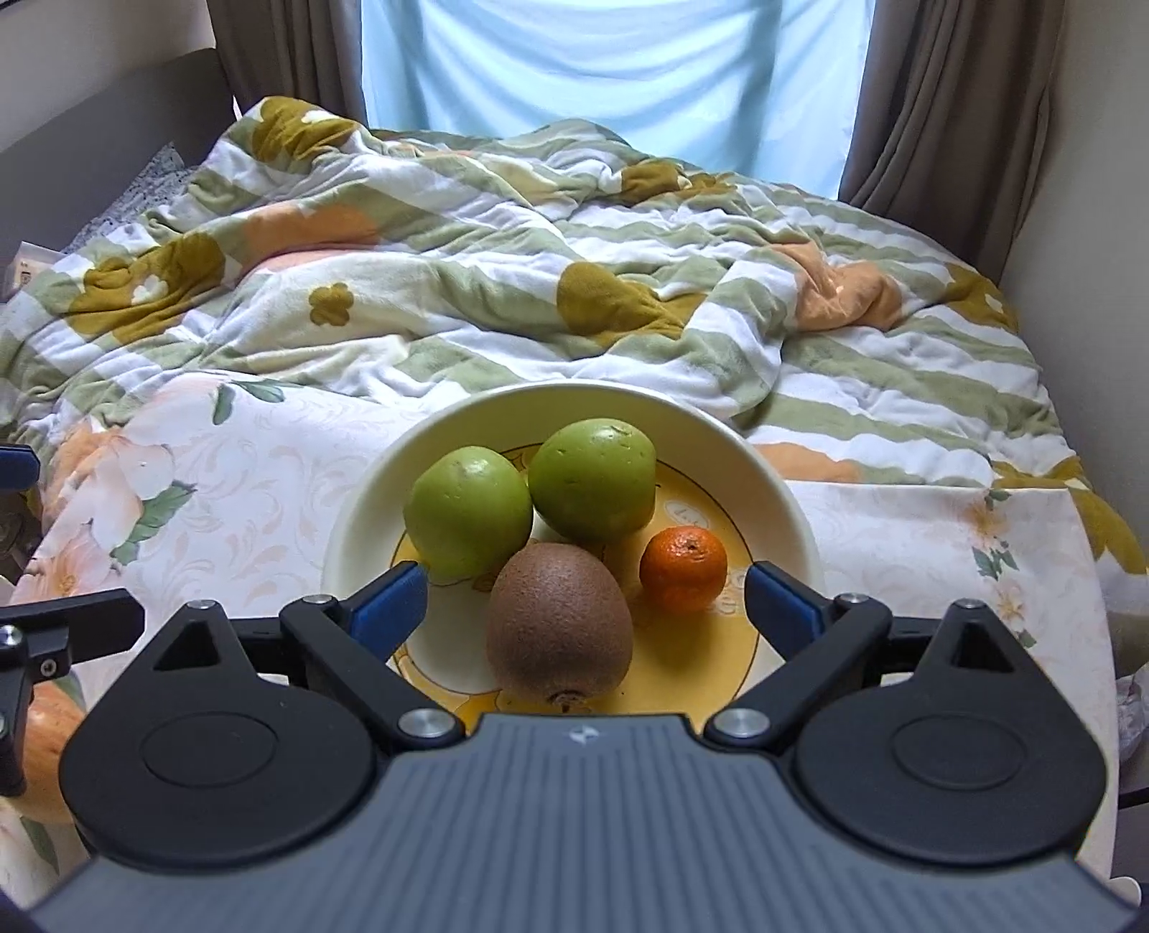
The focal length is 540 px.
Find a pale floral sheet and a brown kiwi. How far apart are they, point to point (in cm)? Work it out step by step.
Pale floral sheet: pixel (205, 497), depth ≈ 24.4 cm
Brown kiwi: pixel (560, 633), depth ≈ 16.7 cm
Gap in the image plane ≈ 20.4 cm
Depth gap = 24.4 − 16.7 = 7.7 cm
Distance = √(gap in the image plane² + depth gap²) = √(20.4² + 7.7²) = 21.8 cm
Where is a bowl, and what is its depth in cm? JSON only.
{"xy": [696, 662], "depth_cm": 19.7}
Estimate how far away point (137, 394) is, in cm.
55.2
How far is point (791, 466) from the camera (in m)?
0.45
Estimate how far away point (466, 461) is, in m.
0.20
